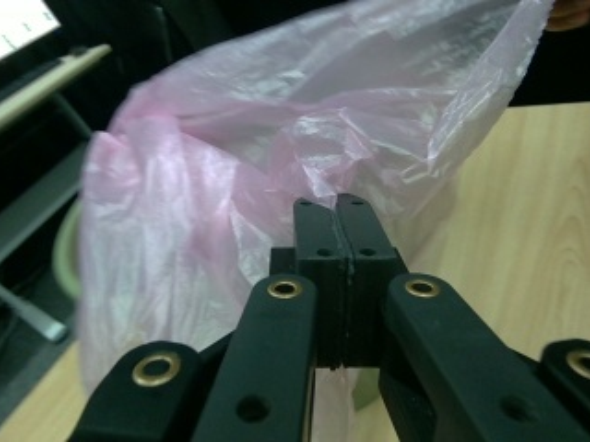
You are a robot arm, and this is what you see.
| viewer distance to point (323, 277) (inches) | 3 |
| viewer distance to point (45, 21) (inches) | 69 |
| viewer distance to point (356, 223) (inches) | 4 |
